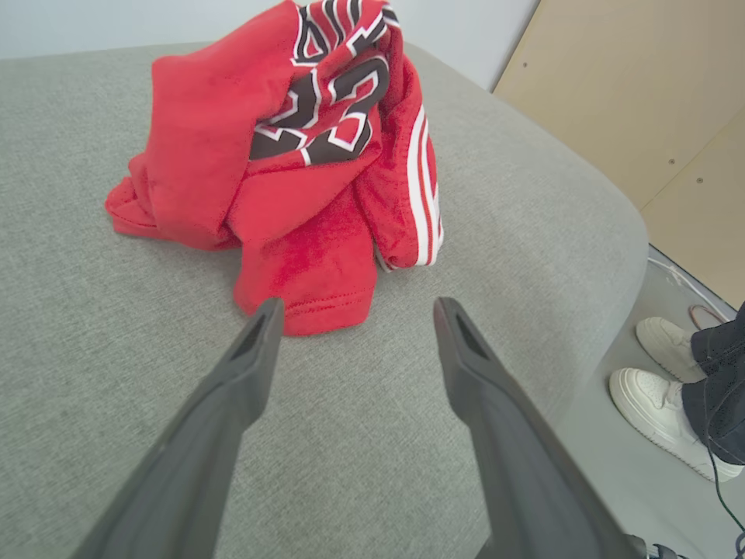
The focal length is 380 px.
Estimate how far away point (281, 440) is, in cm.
16.8
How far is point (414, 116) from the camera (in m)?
0.210
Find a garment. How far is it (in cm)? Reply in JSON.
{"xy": [284, 165], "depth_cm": 18.2}
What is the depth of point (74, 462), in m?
0.138
